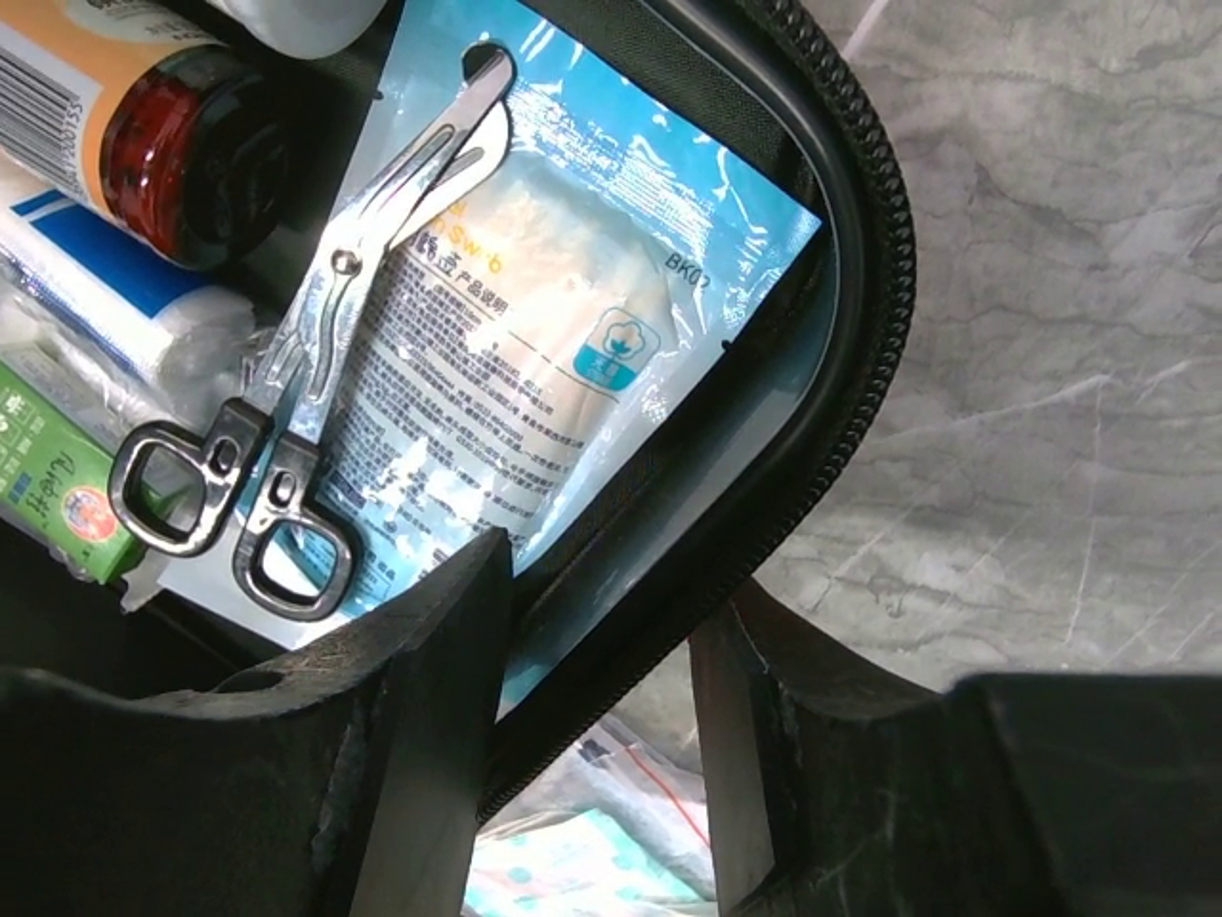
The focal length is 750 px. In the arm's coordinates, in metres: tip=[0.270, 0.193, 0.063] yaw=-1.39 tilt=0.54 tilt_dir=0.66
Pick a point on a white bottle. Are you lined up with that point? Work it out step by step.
White bottle: pixel (308, 29)
Going straight down, the gripper lands at: (626, 504)
Offset right in the image ≈ -0.062 m
Offset up in the image ≈ 0.096 m
Image right, in the arm's axes = (cos(yaw), sin(yaw)) = (cos(-1.39), sin(-1.39)) = (0.180, -0.984)
Image up, in the arm's axes = (-sin(yaw), cos(yaw)) = (0.984, 0.180)
Move = offset right * image right + offset up * image up = -0.062 * (0.180, -0.984) + 0.096 * (0.984, 0.180) = (0.083, 0.078) m
Target = tip + move = (0.270, 0.193) + (0.083, 0.078) = (0.353, 0.271) m
Length of the move = sqrt(0.083^2 + 0.078^2) = 0.114 m
Lined up (within 0.02 m)? 0.114 >= 0.02, so no
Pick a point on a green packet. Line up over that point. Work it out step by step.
Green packet: pixel (52, 469)
Going straight down, the gripper lands at: (626, 504)
Offset right in the image ≈ -0.151 m
Offset up in the image ≈ -0.002 m
Image right, in the arm's axes = (cos(yaw), sin(yaw)) = (cos(-1.39), sin(-1.39)) = (0.180, -0.984)
Image up, in the arm's axes = (-sin(yaw), cos(yaw)) = (0.984, 0.180)
Move = offset right * image right + offset up * image up = -0.151 * (0.180, -0.984) + (-0.002) * (0.984, 0.180) = (-0.029, 0.148) m
Target = tip + move = (0.270, 0.193) + (-0.029, 0.148) = (0.241, 0.341) m
Length of the move = sqrt((-0.029)^2 + 0.148^2) = 0.151 m
Lined up before moving (within 0.02 m)? 0.151 >= 0.02, so no
